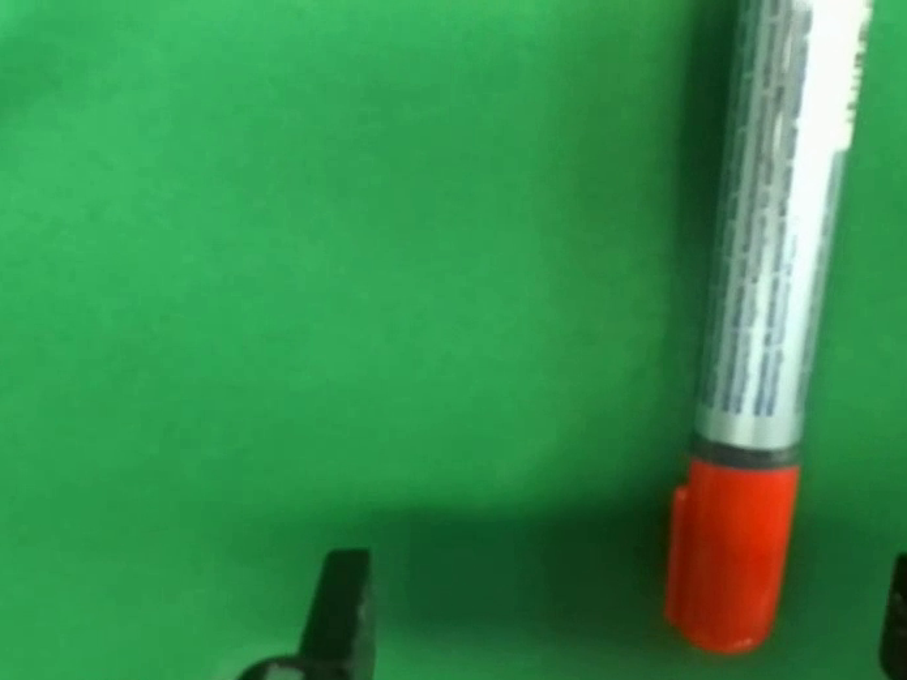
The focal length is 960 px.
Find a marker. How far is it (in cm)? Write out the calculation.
Pixel: (732, 419)
Endpoints: (711, 314), (816, 329)
Size in the image = sqrt((816 - 711)^2 + (329 - 314)^2) = 106 px
Actual size ≈ 1.6 cm
Depth = focal length * actual size / size in the image = 960 * 1.6 / 106 = 14.5 cm
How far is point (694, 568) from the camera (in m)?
0.161
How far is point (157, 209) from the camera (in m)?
0.153
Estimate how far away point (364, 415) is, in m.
0.164
